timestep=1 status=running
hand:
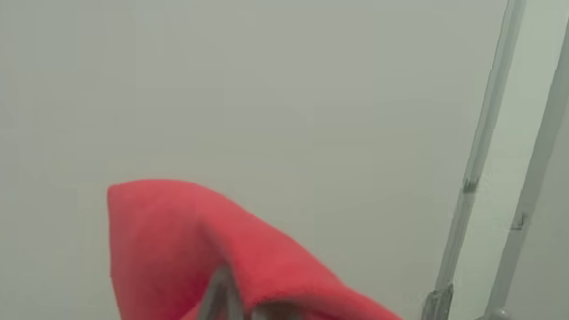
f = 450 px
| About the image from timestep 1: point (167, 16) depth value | 21.8 inches. |
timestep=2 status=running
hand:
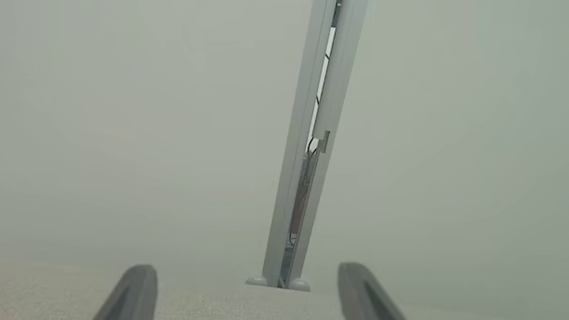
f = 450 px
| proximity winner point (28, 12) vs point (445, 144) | Point (28, 12). |
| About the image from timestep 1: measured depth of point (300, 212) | 29.6 inches. |
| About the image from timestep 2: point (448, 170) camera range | 28.7 inches. |
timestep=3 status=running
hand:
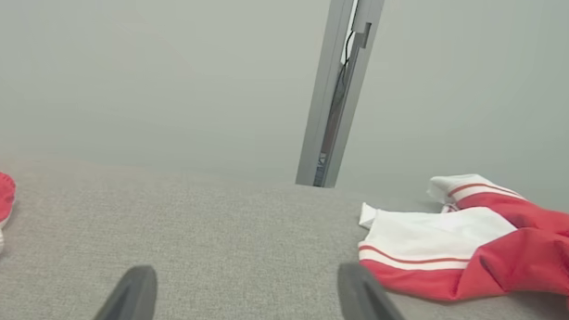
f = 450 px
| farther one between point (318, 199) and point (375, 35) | Point (375, 35). |
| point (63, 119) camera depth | 27.6 inches. |
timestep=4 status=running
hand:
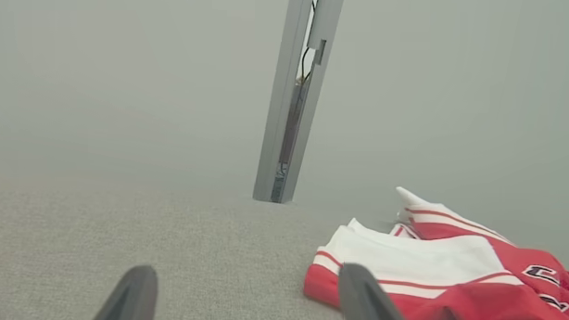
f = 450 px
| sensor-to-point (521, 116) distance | 29.1 inches. |
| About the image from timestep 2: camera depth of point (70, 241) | 27.6 inches. |
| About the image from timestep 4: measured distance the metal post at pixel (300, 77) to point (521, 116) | 13.6 inches. |
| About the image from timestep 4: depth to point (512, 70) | 28.1 inches. |
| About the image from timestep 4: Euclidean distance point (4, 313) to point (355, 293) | 8.6 inches. |
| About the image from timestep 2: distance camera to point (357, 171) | 28.4 inches. |
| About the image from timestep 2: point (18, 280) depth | 14.8 inches. |
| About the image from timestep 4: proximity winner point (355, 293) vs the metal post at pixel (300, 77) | Point (355, 293). |
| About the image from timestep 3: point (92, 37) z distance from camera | 26.0 inches. |
